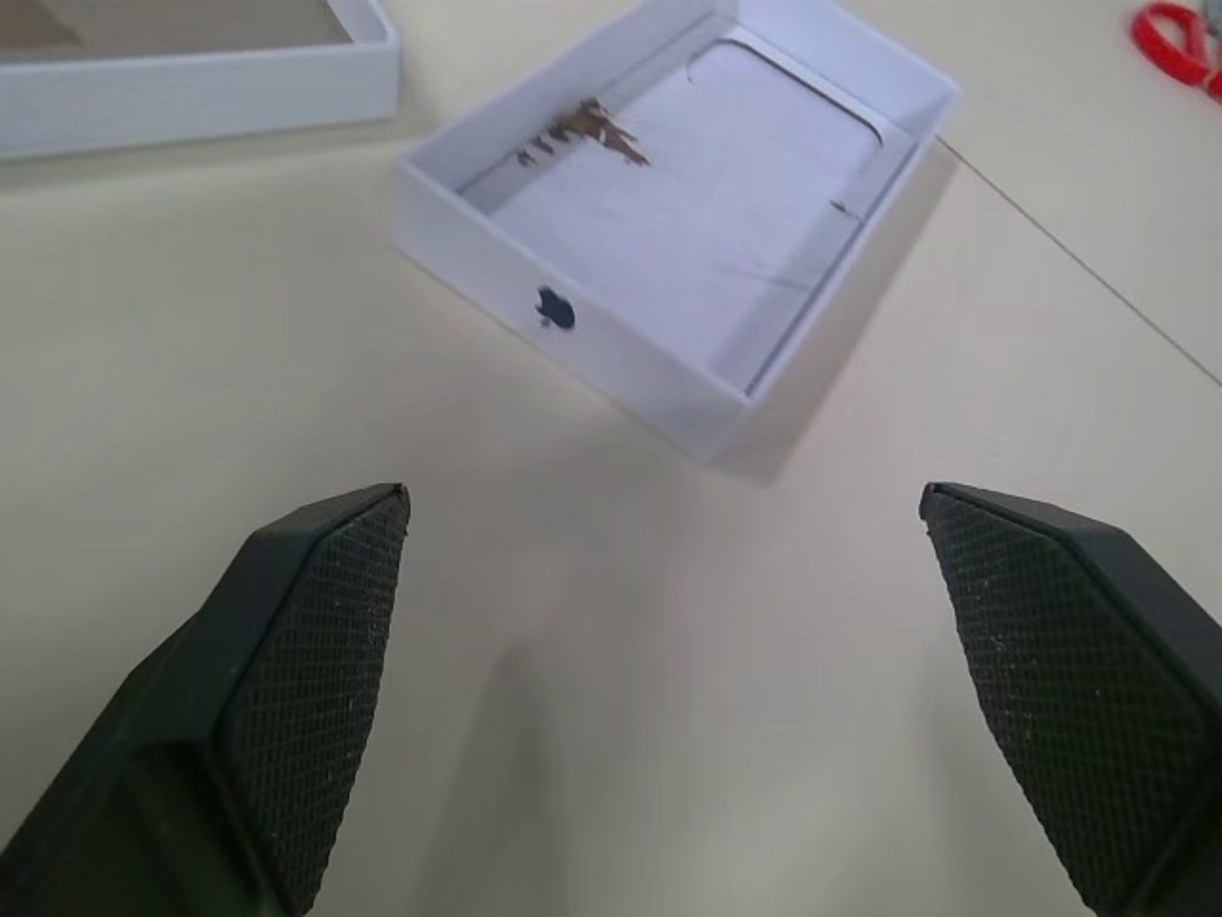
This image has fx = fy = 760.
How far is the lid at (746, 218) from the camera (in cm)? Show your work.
Real size ≈ 11.8 cm
Endpoints: (531, 77), (877, 304)
Apparent size = √((877 - 531)² + (304 - 77)²) = 414 px
Depth = focal length · real size / apparent size = 760 · 11.8 / 414 = 21.7 cm
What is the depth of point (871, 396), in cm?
20.0
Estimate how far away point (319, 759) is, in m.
0.070
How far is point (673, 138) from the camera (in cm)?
23.5
